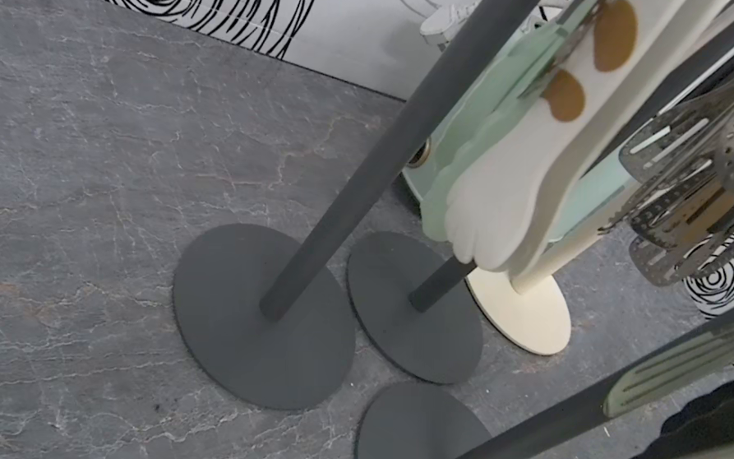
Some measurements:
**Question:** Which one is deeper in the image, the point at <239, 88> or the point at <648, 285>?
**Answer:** point at <648, 285>

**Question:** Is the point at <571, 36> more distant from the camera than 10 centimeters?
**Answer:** yes

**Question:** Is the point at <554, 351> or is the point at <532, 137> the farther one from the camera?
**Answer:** point at <554, 351>

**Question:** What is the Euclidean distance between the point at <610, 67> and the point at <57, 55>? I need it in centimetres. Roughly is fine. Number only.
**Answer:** 39

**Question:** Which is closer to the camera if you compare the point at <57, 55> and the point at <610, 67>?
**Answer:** point at <610, 67>

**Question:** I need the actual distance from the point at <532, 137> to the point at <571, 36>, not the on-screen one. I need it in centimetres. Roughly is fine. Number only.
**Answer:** 3

